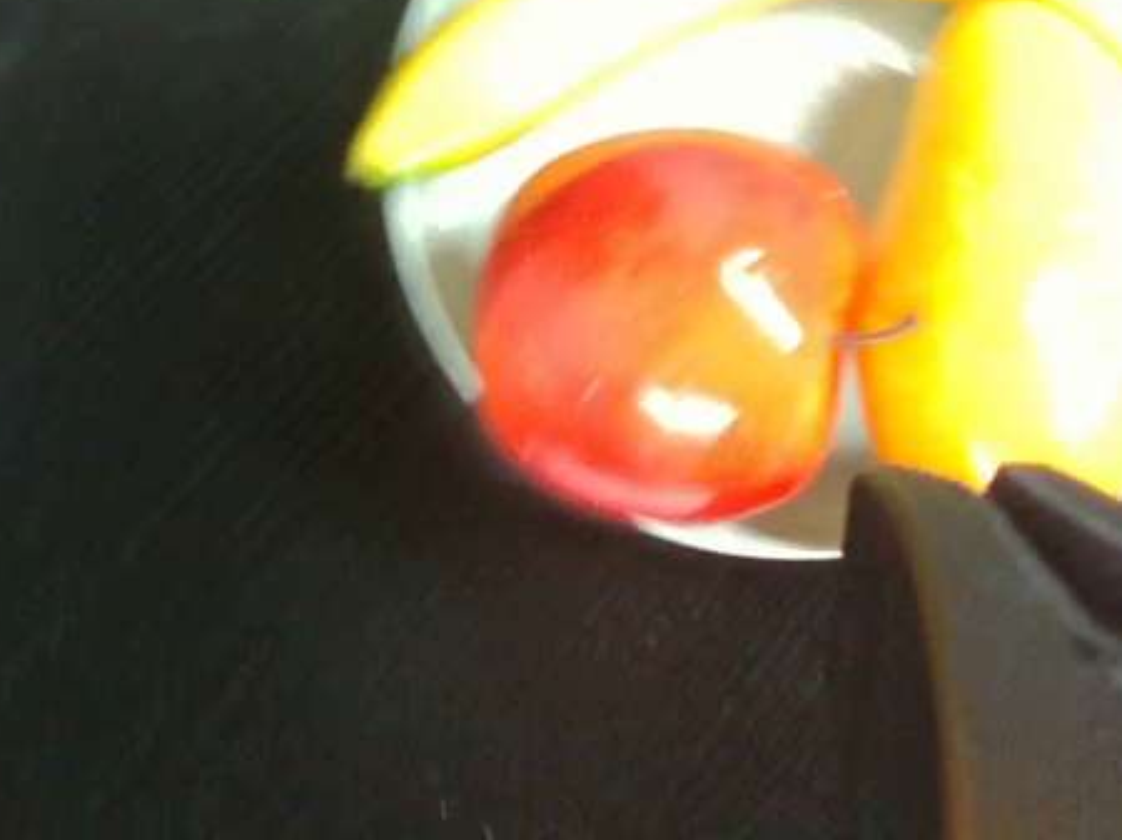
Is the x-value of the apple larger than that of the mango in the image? No.
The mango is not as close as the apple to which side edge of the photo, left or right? Left.
